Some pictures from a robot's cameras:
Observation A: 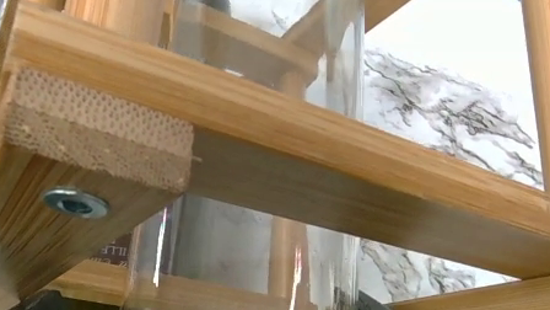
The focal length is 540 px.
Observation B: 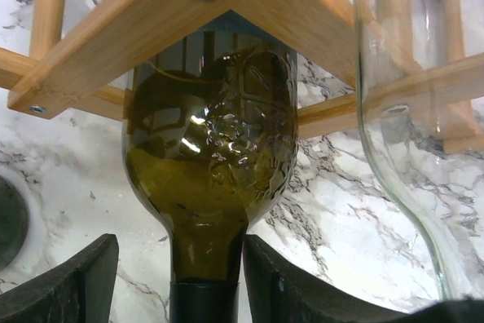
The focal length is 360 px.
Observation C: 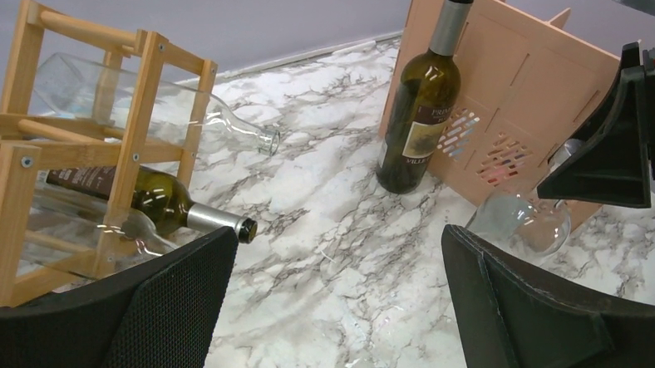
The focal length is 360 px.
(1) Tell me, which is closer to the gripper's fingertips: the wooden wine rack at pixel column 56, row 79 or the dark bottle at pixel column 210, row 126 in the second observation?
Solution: the dark bottle
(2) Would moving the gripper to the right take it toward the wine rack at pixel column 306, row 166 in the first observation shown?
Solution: yes
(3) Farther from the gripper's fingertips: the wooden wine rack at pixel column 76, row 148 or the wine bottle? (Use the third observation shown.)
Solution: the wine bottle
